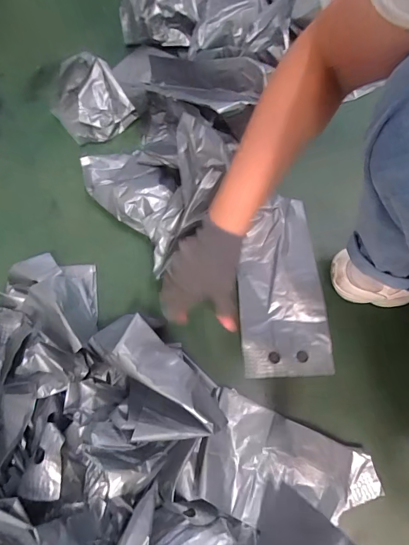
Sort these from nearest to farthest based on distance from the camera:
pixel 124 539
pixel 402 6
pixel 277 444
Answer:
1. pixel 402 6
2. pixel 124 539
3. pixel 277 444

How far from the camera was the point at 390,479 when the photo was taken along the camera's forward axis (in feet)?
1.64

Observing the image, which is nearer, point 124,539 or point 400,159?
point 400,159

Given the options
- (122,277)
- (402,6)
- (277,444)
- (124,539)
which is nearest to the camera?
(402,6)

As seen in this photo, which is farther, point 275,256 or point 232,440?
point 275,256

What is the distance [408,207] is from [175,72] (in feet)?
1.85

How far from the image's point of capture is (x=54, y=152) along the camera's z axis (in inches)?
26.17

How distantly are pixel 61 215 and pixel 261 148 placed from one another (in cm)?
40.9

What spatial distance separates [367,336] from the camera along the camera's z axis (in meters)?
0.56

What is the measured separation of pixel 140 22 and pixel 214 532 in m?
0.88

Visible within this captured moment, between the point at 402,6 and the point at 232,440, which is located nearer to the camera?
the point at 402,6

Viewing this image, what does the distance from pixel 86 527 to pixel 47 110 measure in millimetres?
711

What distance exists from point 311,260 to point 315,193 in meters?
0.15

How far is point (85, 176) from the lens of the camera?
0.62m

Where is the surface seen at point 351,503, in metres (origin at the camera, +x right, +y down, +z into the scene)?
(0.206, 0.324, 0.493)

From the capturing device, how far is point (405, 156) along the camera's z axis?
0.728 ft

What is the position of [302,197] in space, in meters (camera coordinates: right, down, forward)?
(0.186, -0.142, 0.665)

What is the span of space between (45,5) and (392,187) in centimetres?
92.6

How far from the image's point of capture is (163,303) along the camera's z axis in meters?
0.47

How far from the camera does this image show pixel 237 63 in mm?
572

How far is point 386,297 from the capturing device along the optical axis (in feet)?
1.73

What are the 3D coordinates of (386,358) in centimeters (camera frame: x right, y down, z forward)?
(28.2, 13.4, 54.5)

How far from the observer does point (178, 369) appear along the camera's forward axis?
47.8 centimetres
